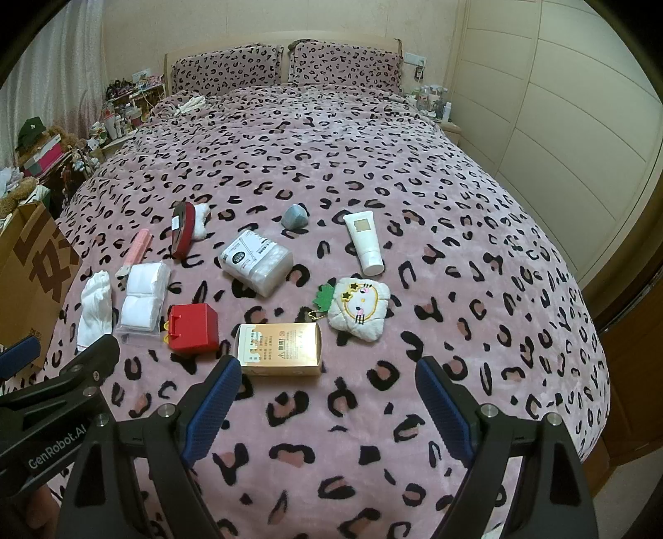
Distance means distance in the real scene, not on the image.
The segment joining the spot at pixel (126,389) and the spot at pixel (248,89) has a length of 146.4 cm.
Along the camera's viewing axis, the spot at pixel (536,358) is 27.1 cm out.
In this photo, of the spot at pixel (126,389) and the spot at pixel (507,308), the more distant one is the spot at pixel (507,308).
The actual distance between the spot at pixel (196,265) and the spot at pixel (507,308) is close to 46.5 cm.
